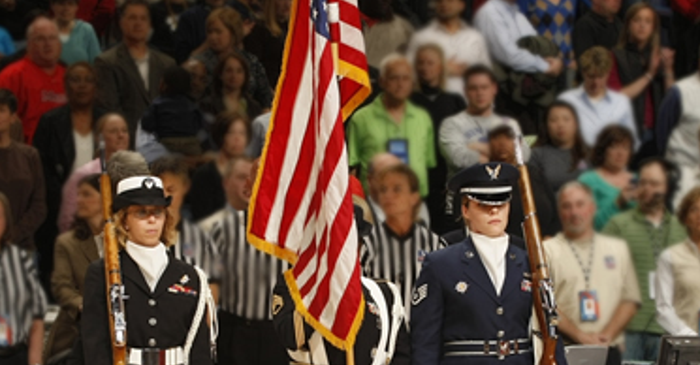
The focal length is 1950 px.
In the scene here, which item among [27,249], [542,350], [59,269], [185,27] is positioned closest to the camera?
[542,350]

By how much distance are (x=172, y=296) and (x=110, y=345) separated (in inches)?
15.1

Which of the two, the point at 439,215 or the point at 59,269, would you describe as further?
the point at 439,215

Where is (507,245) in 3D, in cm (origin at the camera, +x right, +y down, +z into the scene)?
(73, 29, 916)

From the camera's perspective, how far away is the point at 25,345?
452 inches

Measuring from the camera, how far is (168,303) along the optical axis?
918 centimetres

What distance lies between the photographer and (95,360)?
29.5 feet

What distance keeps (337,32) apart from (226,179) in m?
3.84

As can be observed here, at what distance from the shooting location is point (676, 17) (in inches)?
719

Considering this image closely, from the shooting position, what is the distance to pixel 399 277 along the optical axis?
11.0 m

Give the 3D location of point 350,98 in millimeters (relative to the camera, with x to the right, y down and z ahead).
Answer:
(4, -407, 9499)

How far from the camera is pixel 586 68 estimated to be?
50.7ft

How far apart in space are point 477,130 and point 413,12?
2595 mm

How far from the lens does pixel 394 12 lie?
16519 mm

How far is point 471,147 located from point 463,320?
5.49 m

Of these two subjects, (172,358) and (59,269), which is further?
(59,269)

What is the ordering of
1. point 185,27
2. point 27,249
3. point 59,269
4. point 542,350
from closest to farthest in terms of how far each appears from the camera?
1. point 542,350
2. point 59,269
3. point 27,249
4. point 185,27

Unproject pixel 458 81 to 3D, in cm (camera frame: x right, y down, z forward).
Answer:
(86, -80, 1555)

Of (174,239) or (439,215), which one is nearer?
(174,239)

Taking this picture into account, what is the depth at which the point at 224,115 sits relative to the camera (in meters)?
13.8

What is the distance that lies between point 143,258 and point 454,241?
6.70 feet

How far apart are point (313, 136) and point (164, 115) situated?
16.7 ft

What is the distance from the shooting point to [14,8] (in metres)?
16.2
